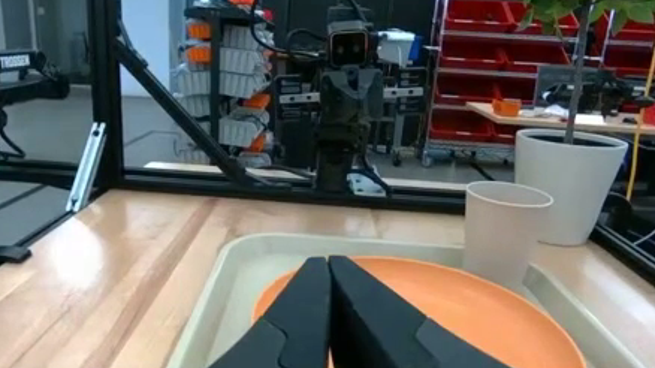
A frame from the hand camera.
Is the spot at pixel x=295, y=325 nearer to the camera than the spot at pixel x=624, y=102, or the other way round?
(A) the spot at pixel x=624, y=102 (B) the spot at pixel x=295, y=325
(B)
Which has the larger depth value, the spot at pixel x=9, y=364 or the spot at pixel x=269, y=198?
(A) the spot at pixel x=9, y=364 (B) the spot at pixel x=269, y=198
(B)
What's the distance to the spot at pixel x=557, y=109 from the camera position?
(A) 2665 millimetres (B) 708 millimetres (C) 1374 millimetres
(A)
